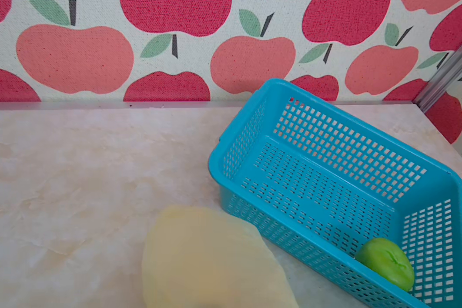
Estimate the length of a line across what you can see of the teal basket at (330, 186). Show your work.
Real size ≈ 25.3 cm
Opposite edges: (323, 276), (400, 141)
Size in pixels = √((400 - 323)² + (276 - 141)²) = 155 px
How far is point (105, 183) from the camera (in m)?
0.46
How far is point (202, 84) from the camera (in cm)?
61.9
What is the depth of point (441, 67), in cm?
74.6
